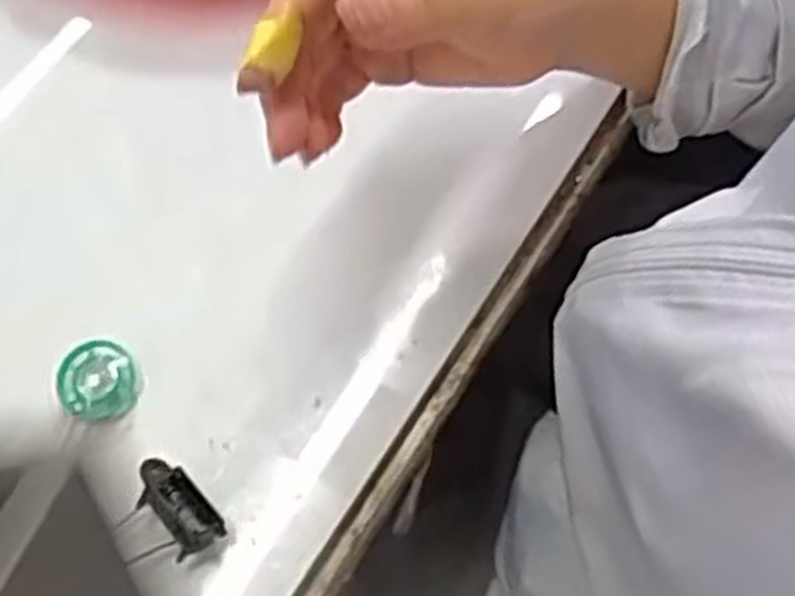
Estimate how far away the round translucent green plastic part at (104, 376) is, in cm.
38.0
